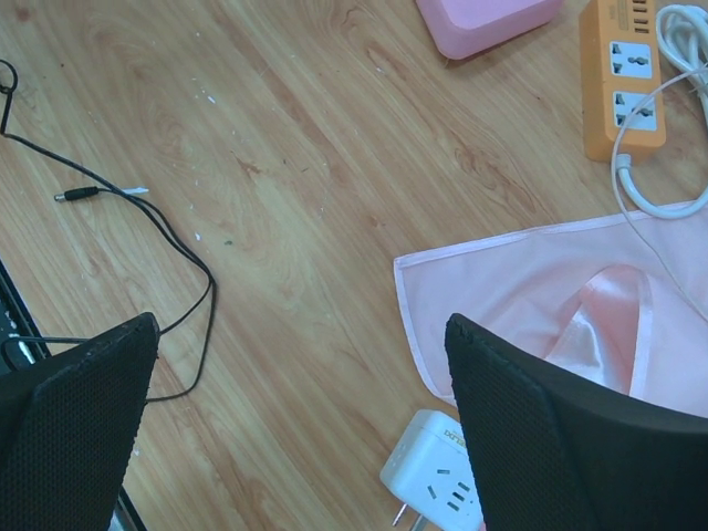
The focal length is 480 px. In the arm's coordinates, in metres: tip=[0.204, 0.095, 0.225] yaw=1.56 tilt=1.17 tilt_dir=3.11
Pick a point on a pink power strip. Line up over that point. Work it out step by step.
Pink power strip: pixel (471, 24)
Going straight down, the gripper lands at: (295, 374)
Offset right in the picture ≈ 0.135 m
Offset up in the picture ≈ 0.271 m
Picture right, in the arm's axes = (cos(yaw), sin(yaw)) = (cos(1.56), sin(1.56)) = (0.011, 1.000)
Picture up, in the arm's axes = (-sin(yaw), cos(yaw)) = (-1.000, 0.011)
Move = offset right × picture right + offset up × picture up = 0.135 × (0.011, 1.000) + 0.271 × (-1.000, 0.011) = (-0.270, 0.138) m
Target = tip + move = (0.204, 0.095) + (-0.270, 0.138) = (-0.066, 0.233) m
Length of the move = √((-0.270)² + 0.138²) = 0.303 m
Lined up before the move (within 0.02 m)? 0.303 ≥ 0.02, so no
